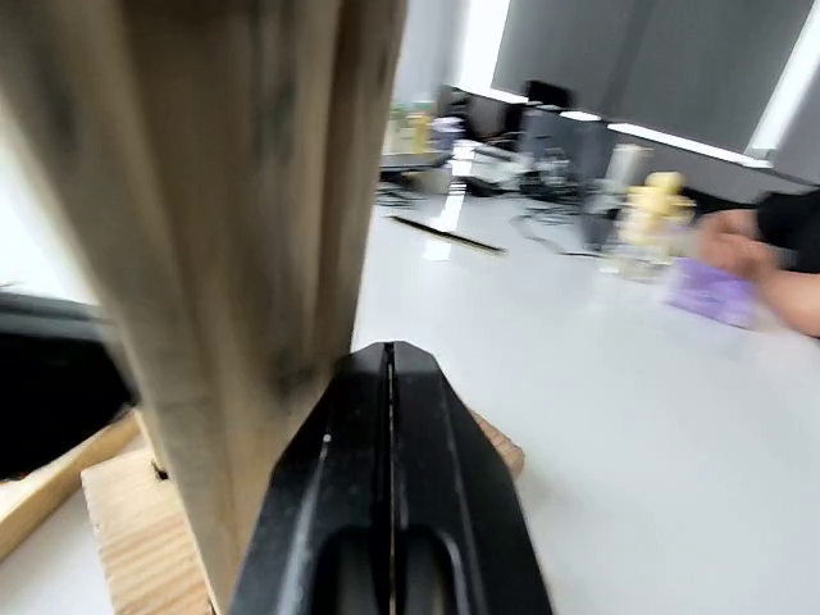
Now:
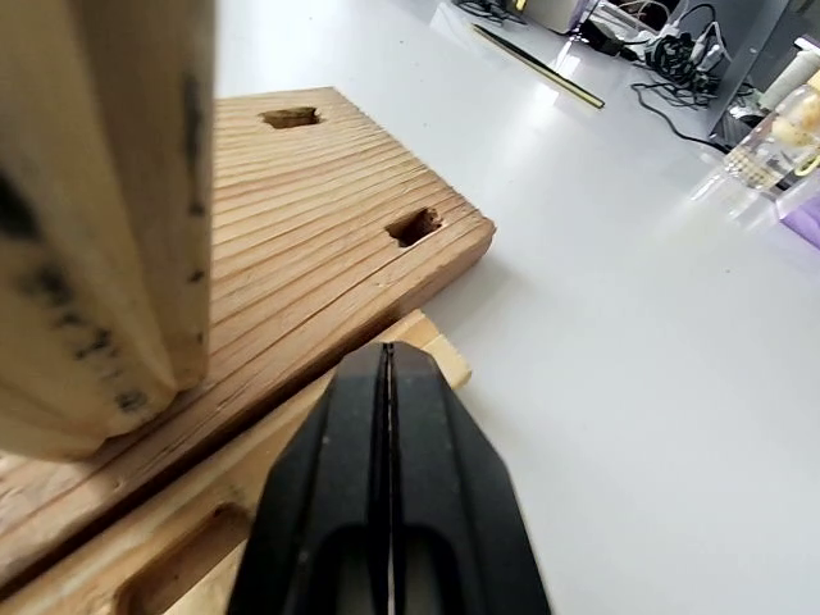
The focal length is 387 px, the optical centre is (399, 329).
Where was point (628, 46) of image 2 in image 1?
[497, 187]
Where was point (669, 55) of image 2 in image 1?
[532, 183]
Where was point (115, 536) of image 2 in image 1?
out of view
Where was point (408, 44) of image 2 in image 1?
hidden
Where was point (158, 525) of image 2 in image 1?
out of view
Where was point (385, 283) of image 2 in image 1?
hidden
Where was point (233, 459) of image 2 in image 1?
out of view
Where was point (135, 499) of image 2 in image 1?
out of view
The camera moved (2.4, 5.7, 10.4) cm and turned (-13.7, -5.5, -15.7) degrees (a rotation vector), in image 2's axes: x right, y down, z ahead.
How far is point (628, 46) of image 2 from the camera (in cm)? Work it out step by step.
Same point in image 1: (497, 187)
Lens distortion: small
With the camera's turn undone = (497, 187) rotated by (13.7, 5.5, 15.7) degrees = (607, 108)
Disparity in y = 108 - 46 = 62 px
Pixels from centre = 108 - 329 = -221 px
Depth = (focal length * move down - pixels from centre * move ahead) / disparity = (387 * 5.7 - (-221) * 10.4) / 62 = (2205.9 - (-2298.4)) / 62 = 4504.3 / 62 = 72.7 cm
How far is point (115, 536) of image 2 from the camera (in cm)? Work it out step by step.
Same point in image 1: out of view, so can't triangulate
Estimated depth: about 8.4 cm
